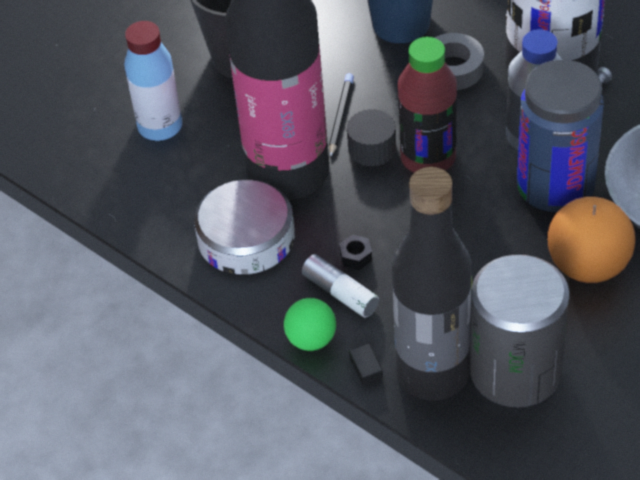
Operator: How far into the scene is the ball at pixel (310, 324), counting from the camera? [feet] Roughly is fine. Leave out the unit.
Robot: 4
Operator: Checking: how far is the jar at pixel (559, 134) from my camera right now? [feet] Roughly is fine. Leave out the unit.
Robot: 5
Operator: The point at (137, 73) vs the point at (128, 474): is the first one farther from the camera? Return a boolean.
Robot: false
Operator: Judging from the image, how far is the point at (137, 73) from the ball at pixel (310, 324)? [feet] Roughly is fine. Leave out the unit.
Robot: 1
Operator: depth from camera for the bottle at pixel (427, 108)
[feet] Roughly is fine. Leave out the unit.
Robot: 5
Operator: quick q: the point at (589, 191) under 3.7 feet from the cam? Return a boolean.
Robot: false
